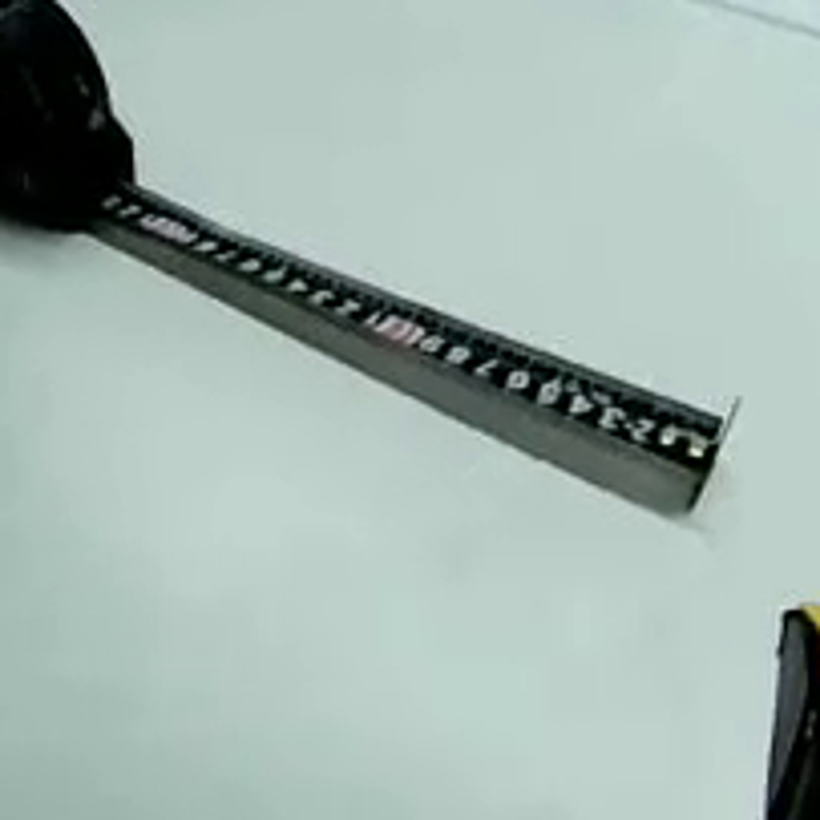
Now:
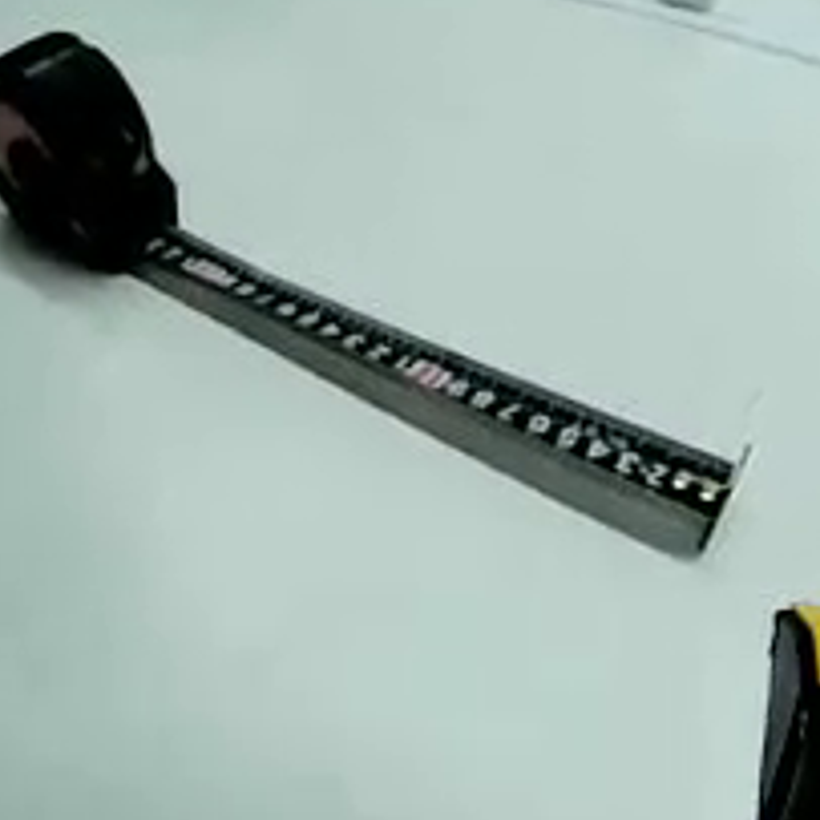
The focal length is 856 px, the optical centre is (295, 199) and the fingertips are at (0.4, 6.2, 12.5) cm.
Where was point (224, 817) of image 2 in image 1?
[205, 793]
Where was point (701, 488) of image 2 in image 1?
[689, 444]
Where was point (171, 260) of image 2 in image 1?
[128, 217]
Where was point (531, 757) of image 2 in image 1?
[523, 726]
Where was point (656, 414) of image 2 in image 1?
[637, 371]
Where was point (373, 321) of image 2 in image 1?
[341, 276]
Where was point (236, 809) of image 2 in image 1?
[217, 784]
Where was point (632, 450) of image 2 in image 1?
[616, 405]
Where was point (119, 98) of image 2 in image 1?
[74, 50]
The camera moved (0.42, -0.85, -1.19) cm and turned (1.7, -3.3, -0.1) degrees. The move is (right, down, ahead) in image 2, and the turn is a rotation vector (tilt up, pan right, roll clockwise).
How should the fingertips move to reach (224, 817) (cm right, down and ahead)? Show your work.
Same point in image 1: (205, 793)
Lens distortion: too large to triangulate
Depth ≈ 16.3 cm
Right of the camera ≈ -1.7 cm
Down from the camera ≈ 14.6 cm
Offset = (right, down, depth) − fingertips = (-1.7, 14.6, 16.3) − (0.4, 6.2, 12.5) = (-2.1, 8.4, 3.8) cm
Is that point where the fingertips would close? no
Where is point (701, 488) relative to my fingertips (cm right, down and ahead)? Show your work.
Same point in image 1: (689, 444)
Lens distortion: too large to triangulate
Depth ≈ 21.0 cm
Right of the camera ≈ 11.3 cm
Down from the camera ≈ 8.1 cm
Offset = (right, down, depth) − fingertips = (11.3, 8.1, 21.0) − (0.4, 6.2, 12.5) = (10.9, 1.9, 8.5) cm
Is that point where the fingertips would close? no
